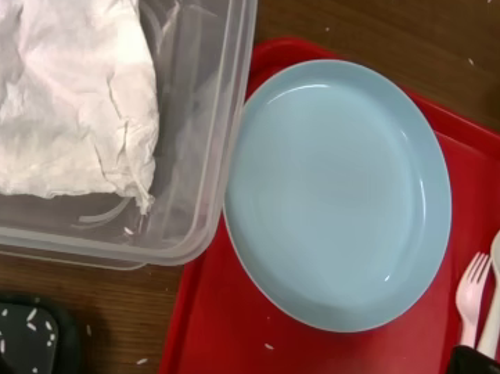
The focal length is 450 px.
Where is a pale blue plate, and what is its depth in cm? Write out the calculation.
Location: (337, 196)
Edges: (315, 327), (365, 68)
Size in pixels = √((365 − 315)² + (327 − 68)²) = 264 px
True size ≈ 18.5 cm
Distance = focal length × true size / size in pixels = 450 × 18.5 / 264 = 31.5 cm
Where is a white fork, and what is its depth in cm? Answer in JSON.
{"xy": [472, 280], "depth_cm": 35.6}
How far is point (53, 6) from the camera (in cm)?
23.4
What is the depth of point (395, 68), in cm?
35.8
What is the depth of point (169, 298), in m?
0.275
